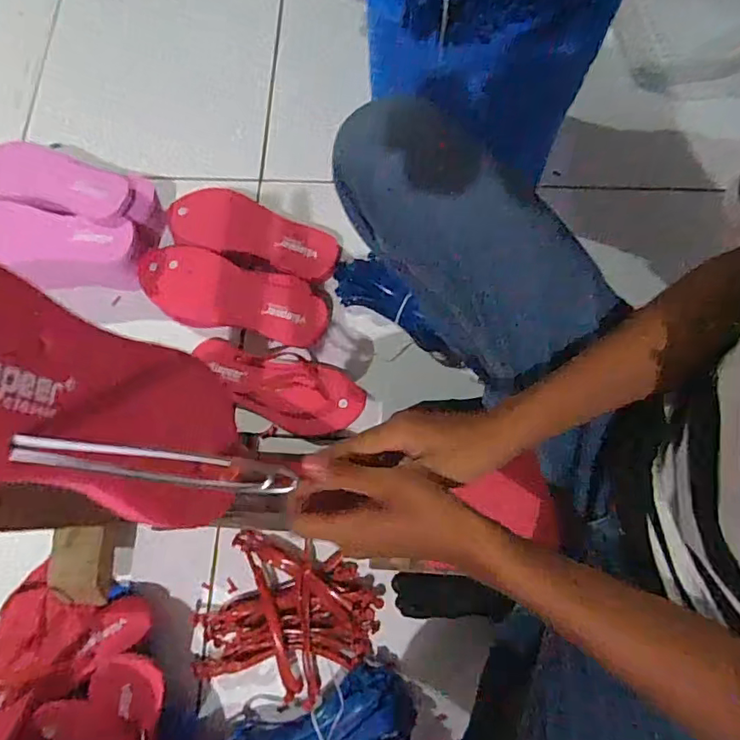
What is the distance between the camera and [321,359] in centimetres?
75.2

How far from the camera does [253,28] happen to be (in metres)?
0.968

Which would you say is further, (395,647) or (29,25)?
(29,25)

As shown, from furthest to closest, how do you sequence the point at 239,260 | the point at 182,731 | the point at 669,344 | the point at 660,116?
the point at 660,116 → the point at 239,260 → the point at 182,731 → the point at 669,344

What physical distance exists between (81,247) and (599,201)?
727 mm

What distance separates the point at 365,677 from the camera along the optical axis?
0.635 metres

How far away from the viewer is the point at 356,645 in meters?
0.648

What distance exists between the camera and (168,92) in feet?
3.321

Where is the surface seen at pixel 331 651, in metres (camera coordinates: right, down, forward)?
(-0.046, 0.337, 0.645)

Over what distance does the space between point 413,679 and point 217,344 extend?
500 millimetres

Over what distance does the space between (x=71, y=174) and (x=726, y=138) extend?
0.953m

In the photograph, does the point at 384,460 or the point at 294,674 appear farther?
the point at 294,674

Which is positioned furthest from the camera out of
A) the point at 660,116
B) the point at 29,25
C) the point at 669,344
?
the point at 29,25

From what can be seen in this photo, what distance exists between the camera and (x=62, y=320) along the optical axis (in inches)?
8.70

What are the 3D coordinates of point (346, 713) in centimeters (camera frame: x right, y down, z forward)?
(-2.7, 39.1, 61.4)

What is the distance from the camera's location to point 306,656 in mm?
644

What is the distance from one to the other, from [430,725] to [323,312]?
0.518 metres

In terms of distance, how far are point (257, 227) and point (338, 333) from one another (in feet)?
0.599

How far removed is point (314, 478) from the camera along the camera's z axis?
386 millimetres

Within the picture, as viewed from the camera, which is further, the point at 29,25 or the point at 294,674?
the point at 29,25

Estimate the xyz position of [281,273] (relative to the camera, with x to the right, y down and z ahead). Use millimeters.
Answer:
(-122, -132, 737)

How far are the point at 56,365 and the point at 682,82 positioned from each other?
96.4cm

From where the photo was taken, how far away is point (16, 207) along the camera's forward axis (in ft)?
2.356
